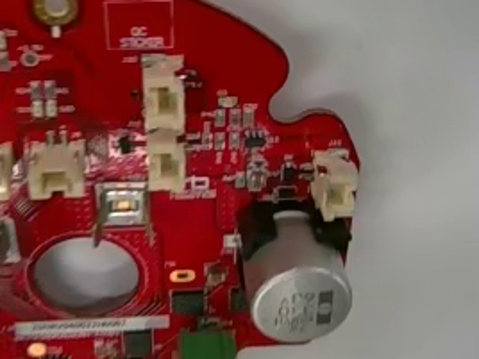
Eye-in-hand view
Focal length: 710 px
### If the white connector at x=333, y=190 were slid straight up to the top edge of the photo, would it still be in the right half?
Yes

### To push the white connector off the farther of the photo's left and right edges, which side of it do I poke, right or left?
Right

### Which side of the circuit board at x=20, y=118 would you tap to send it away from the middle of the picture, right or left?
Right

